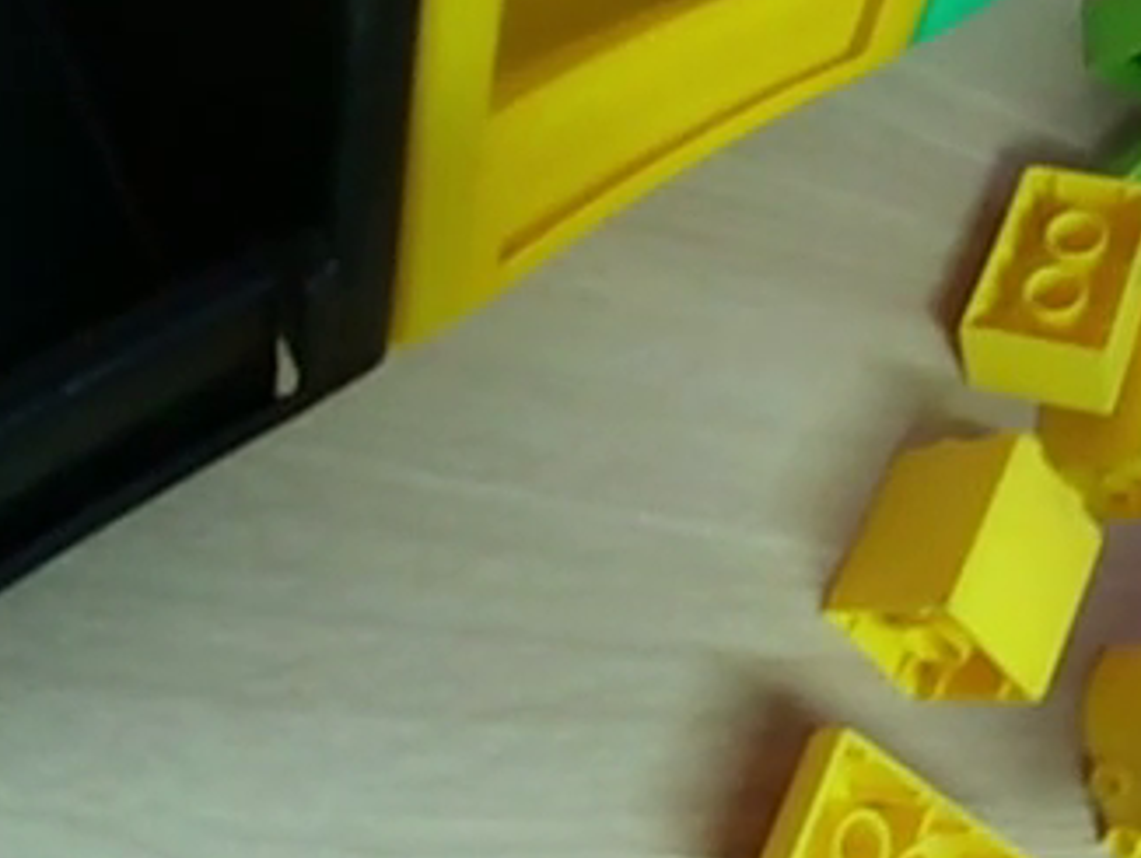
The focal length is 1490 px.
If the image were flipped top to bottom before planning, on which side, right or left, would the yellow brick @ (960, 586) appear?
right
Which direction, left or right, would you tug the yellow brick @ (960, 586) to get it farther from the middle of the image?
right
